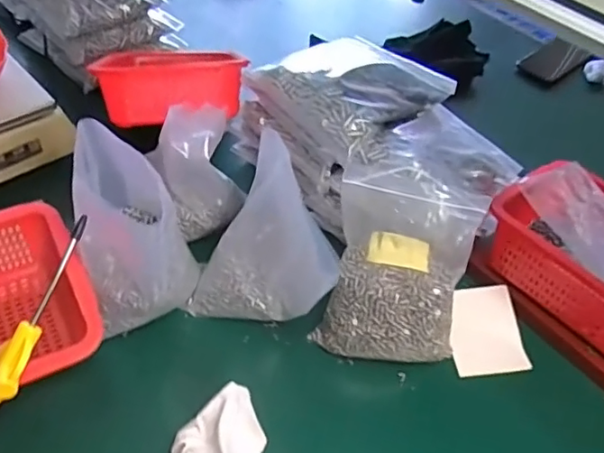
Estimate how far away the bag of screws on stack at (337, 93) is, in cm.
73.9
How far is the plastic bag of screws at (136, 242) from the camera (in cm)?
62.5
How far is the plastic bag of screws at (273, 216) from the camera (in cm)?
63.7
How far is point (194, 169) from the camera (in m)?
0.662
